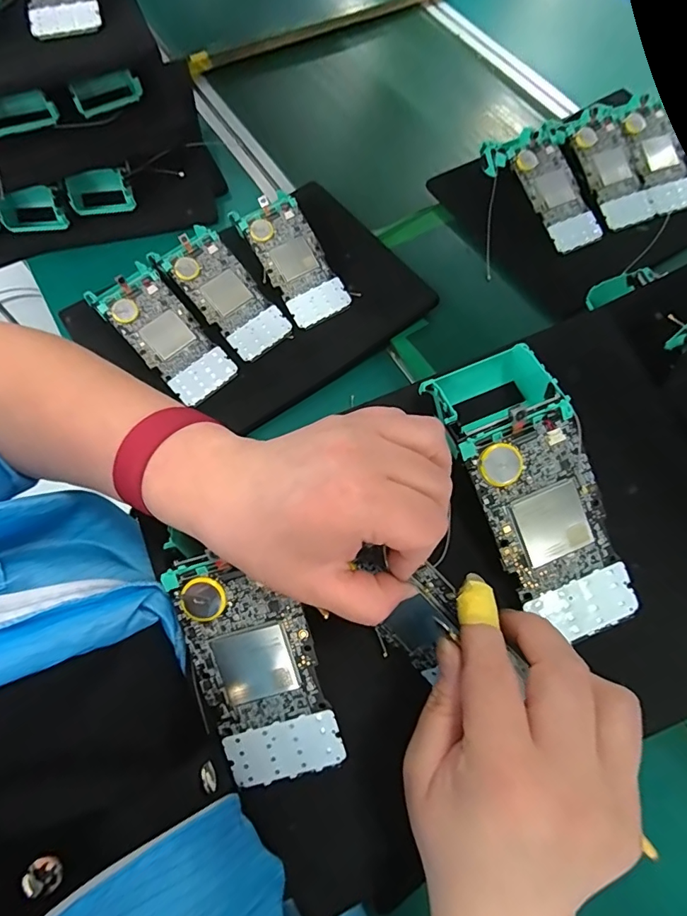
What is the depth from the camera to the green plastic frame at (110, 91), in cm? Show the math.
Opposite edges: (73, 103), (141, 83)
Physical size across the line of sight ≈ 7.5 cm
Size in pixels = √((141 - 73)² + (103 - 83)²) = 71 px
Focal length ≈ 460 px
Depth = focal length × physical size / size in pixels = 460 × 7.5 / 71 = 48.6 cm
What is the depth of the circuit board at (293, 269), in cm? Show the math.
Opposite edges: (259, 201), (329, 318)
Physical size across the line of sight ≈ 15.0 cm
Size in pixels = √((329 - 259)² + (318 - 201)²) = 136 px
Depth = focal length × physical size / size in pixels = 460 × 15.0 / 136 = 50.7 cm
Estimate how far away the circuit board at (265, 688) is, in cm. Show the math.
Opposite edges: (208, 560), (284, 780)
Physical size across the line of sight ≈ 13.0 cm
Size in pixels = √((284 - 208)² + (780 - 560)²) = 233 px
Depth = focal length × physical size / size in pixels = 460 × 13.0 / 233 = 25.7 cm
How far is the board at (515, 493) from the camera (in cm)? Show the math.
Opposite edges: (479, 360), (610, 628)
Physical size across the line of sight ≈ 17.7 cm
Size in pixels = √((610 - 479)² + (628 - 360)²) = 298 px
Depth = focal length × physical size / size in pixels = 460 × 17.7 / 298 = 27.3 cm
